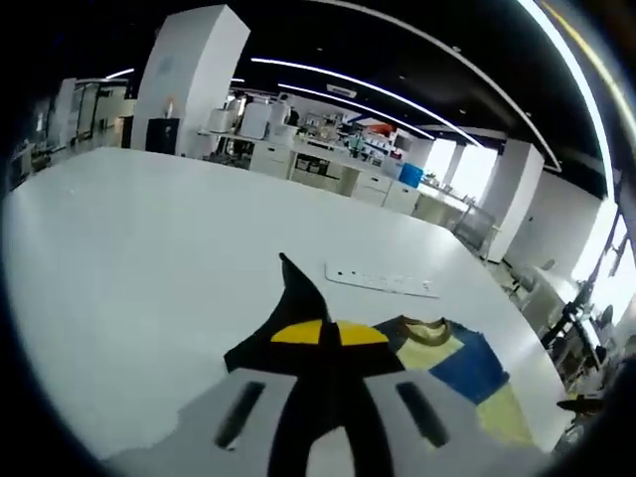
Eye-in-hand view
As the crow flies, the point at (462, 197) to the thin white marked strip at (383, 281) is 529 centimetres.
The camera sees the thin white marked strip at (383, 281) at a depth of 45 centimetres.
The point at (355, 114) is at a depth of 574 centimetres.
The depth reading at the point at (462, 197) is 444 centimetres.
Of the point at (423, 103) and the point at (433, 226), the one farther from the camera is the point at (423, 103).
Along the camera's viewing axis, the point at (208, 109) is 205 centimetres out.
